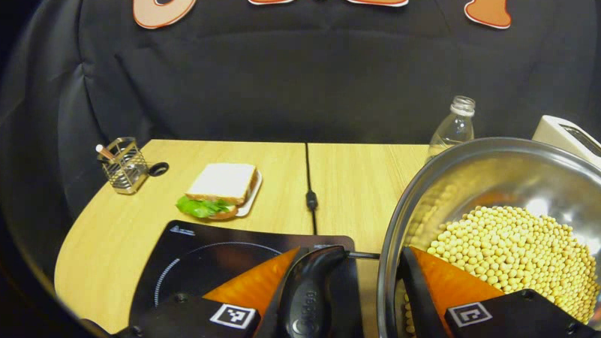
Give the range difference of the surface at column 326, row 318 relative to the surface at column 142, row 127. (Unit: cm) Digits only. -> -59.0
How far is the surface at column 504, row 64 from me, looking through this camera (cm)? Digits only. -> 36.5
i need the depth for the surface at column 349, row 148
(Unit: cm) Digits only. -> 56.2
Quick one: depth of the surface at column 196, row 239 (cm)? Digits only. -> 31.0
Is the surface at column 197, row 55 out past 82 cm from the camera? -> No
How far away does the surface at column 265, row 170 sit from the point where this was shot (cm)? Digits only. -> 51.0
